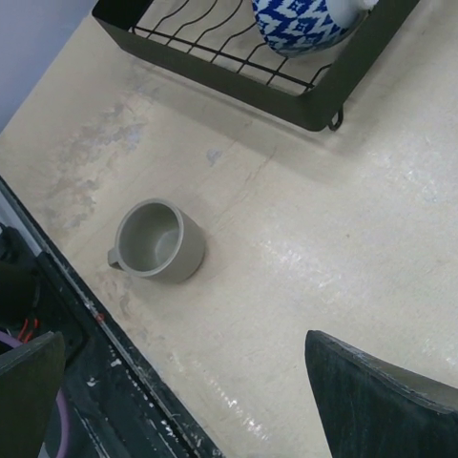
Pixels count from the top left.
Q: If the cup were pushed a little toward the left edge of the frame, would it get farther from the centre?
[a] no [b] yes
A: [b]
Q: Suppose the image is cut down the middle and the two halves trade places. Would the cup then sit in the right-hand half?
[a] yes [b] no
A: [a]
